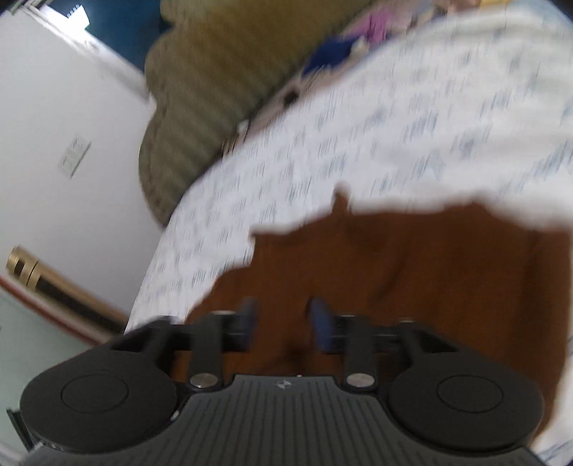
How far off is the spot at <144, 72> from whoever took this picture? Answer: 83.5 cm
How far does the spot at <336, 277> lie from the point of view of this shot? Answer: 22.5 cm
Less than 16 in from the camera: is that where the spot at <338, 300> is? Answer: Yes
